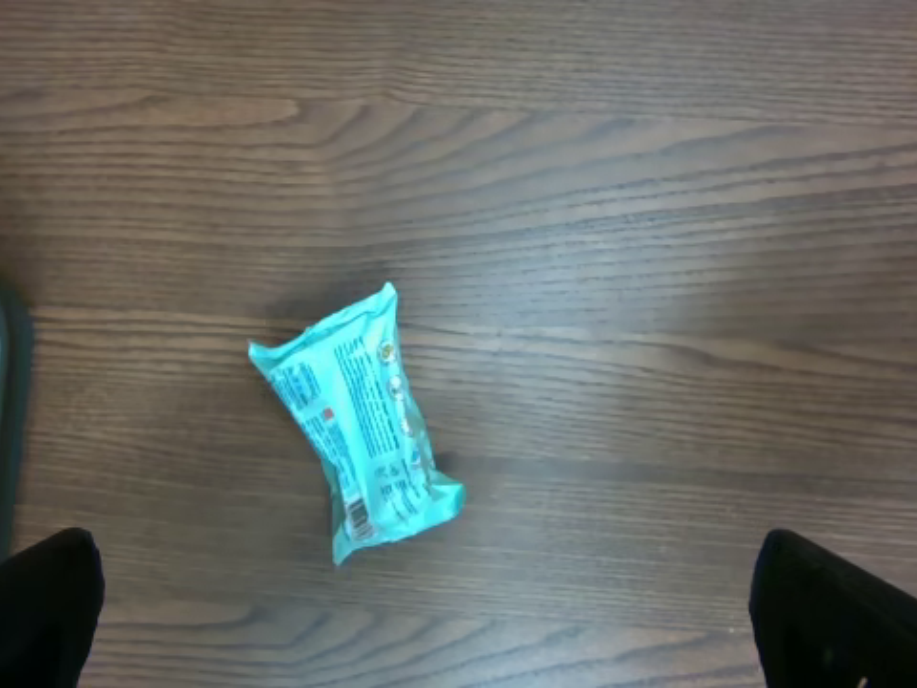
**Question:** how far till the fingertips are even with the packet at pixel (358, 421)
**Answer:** About 7.7 inches

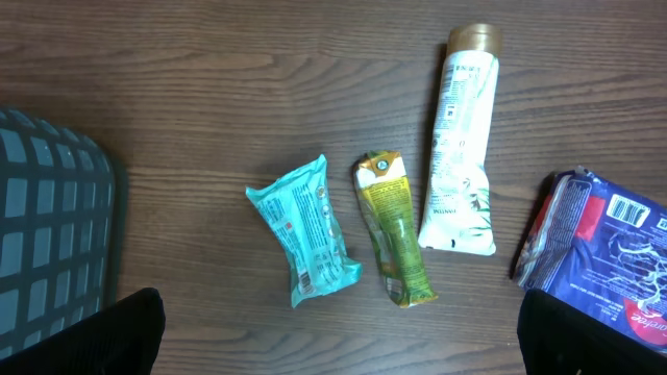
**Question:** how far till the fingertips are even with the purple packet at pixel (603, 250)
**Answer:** About 6.3 inches

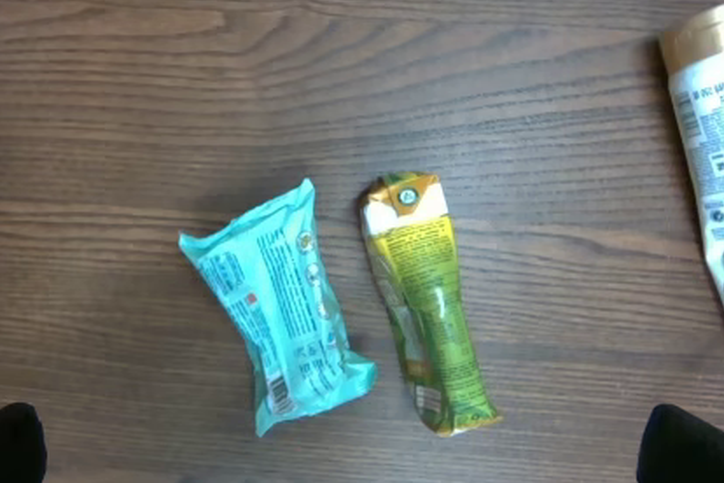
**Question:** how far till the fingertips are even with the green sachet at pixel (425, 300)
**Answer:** About 6.8 inches

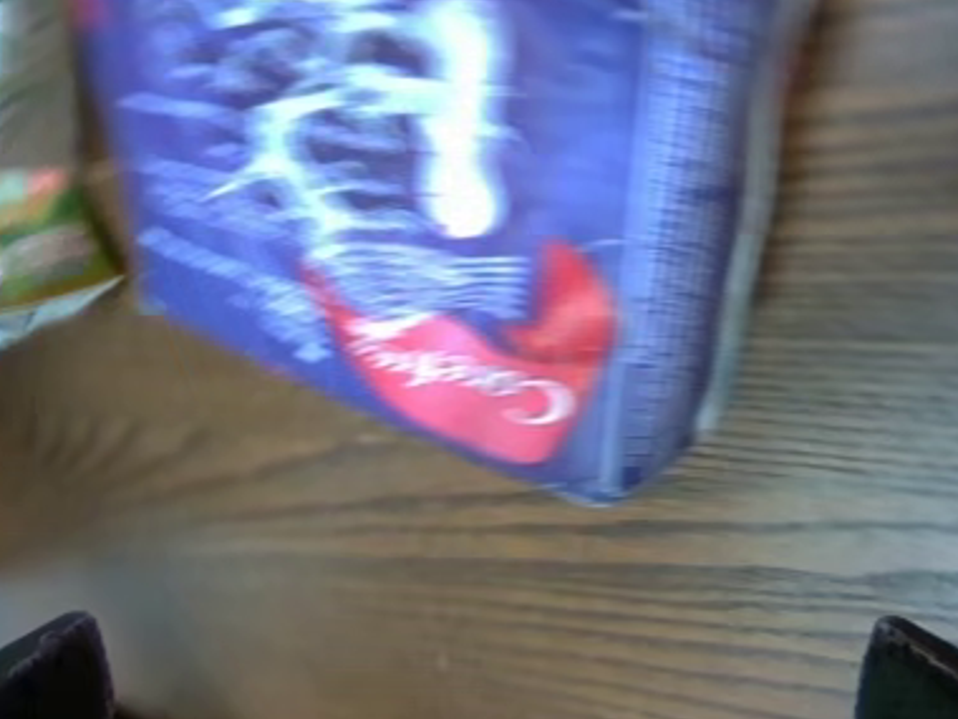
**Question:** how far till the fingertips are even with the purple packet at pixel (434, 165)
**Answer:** About 1.7 inches

